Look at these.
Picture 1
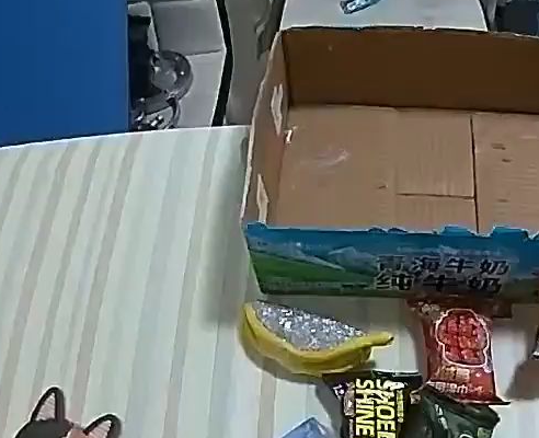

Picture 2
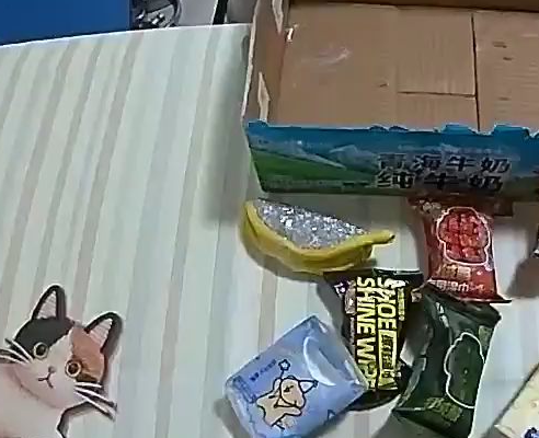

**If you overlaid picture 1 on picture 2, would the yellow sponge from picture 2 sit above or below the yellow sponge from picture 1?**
above

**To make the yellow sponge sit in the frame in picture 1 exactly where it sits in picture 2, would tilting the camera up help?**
no

